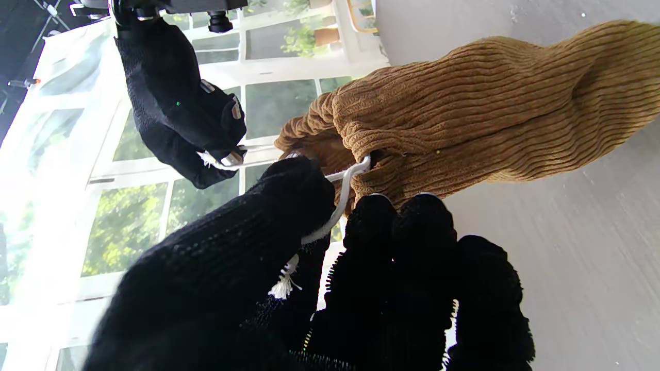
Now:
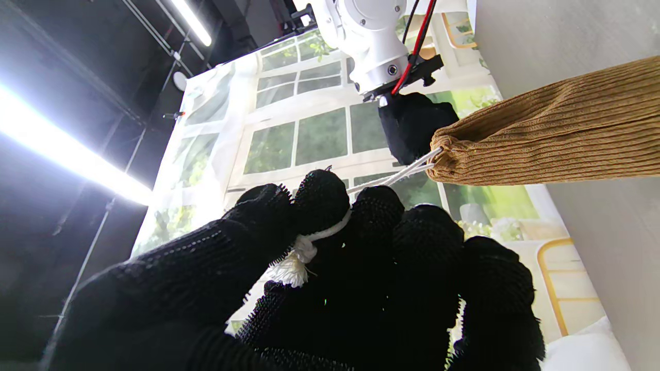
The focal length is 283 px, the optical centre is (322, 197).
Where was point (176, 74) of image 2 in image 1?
[51, 33]
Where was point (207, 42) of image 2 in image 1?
out of view
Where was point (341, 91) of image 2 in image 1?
[238, 68]
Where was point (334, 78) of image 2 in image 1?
[231, 52]
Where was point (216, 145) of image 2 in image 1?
[78, 124]
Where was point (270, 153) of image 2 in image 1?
hidden
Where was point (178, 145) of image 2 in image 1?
[28, 121]
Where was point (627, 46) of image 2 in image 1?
[489, 36]
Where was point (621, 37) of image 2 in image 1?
[485, 26]
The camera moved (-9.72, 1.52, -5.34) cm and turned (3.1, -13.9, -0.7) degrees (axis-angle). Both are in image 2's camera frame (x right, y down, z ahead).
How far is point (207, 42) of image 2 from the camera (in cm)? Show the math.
Match in image 1: out of view, so can't triangulate
Estimated depth ≈ 330.6 cm
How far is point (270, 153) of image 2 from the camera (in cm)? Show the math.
Match in image 1: hidden, so can't triangulate
Estimated depth ≈ 86.8 cm
